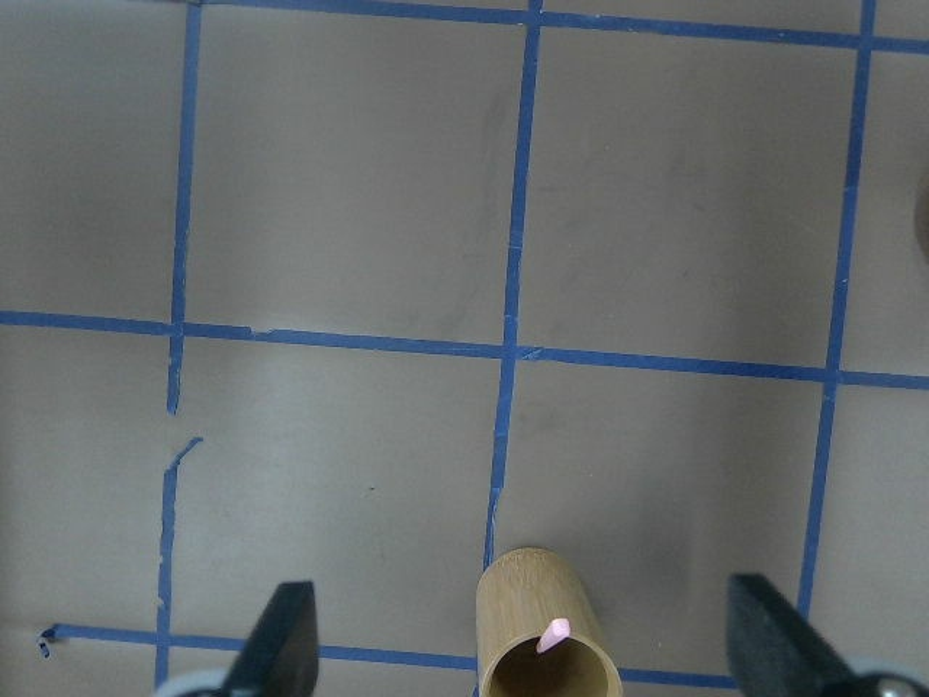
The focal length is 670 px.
Q1. Relative to the TCP, is the bamboo cylinder at x=530, y=588 off to the right? Reply YES or NO.
A1. YES

Q2. Looking down the gripper's axis, how far ahead of the tips is the bamboo cylinder at x=530, y=588 in centimetres? Digits only.
A2. 26.6

